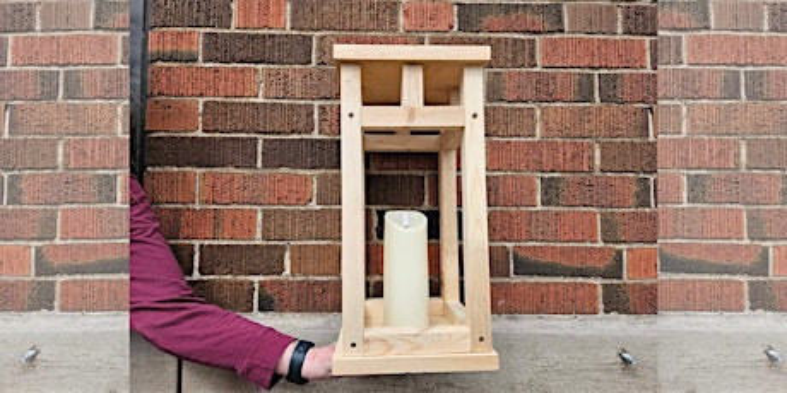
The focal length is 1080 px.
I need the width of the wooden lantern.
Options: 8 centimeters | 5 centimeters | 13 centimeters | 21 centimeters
21 centimeters
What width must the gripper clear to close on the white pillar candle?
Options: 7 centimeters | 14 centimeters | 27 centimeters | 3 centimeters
7 centimeters
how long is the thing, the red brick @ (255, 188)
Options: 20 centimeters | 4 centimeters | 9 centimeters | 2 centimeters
20 centimeters
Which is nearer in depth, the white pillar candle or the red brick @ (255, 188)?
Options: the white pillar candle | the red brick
the white pillar candle
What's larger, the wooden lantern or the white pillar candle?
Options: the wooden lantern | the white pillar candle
the wooden lantern
